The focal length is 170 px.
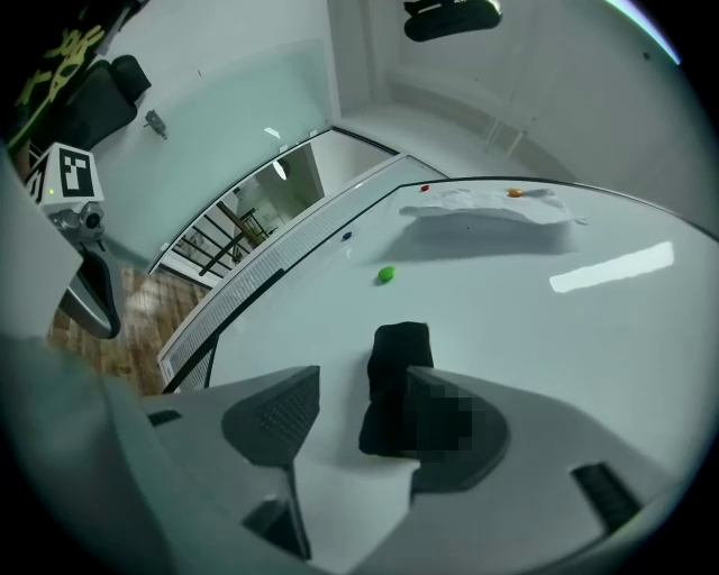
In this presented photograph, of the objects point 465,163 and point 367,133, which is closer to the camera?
point 465,163

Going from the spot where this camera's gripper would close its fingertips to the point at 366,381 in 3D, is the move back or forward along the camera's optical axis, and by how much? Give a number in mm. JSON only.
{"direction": "forward", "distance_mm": 46}

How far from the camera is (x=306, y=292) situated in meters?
0.337

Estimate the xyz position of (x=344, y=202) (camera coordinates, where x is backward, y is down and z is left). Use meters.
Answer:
(-0.810, -0.429, 0.080)

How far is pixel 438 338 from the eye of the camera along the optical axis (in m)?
0.150

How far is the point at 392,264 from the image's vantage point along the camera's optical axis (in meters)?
0.266

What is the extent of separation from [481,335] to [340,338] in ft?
0.513

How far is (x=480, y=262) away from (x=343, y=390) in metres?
0.216

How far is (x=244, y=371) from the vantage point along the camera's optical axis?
24.9 cm

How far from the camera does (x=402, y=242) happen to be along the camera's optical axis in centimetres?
29.6

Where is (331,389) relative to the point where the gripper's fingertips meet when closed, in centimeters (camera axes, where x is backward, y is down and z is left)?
(-5.7, 5.6, 2.3)

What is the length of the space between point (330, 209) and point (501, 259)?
79.2 centimetres

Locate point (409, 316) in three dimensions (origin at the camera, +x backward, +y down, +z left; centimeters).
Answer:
(-18.4, 3.3, -5.5)

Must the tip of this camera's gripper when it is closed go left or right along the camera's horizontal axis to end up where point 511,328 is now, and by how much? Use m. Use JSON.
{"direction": "right", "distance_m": 0.140}

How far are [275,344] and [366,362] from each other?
0.590 ft

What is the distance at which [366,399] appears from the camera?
0.139 metres

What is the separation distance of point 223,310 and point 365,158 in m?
1.442

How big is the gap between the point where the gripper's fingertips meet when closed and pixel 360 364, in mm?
71

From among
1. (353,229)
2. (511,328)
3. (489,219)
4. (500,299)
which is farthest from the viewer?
(353,229)

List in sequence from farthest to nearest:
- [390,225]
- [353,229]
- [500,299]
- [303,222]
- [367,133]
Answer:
[367,133], [303,222], [353,229], [390,225], [500,299]

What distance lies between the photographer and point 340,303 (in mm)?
258

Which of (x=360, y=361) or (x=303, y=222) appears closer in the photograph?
(x=360, y=361)

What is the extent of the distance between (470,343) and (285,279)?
44.0 cm

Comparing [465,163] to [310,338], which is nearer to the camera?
[310,338]

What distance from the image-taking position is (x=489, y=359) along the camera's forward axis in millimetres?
112

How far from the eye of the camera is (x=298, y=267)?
460mm

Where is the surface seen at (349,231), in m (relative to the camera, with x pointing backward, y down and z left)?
(-0.459, -0.153, 0.028)
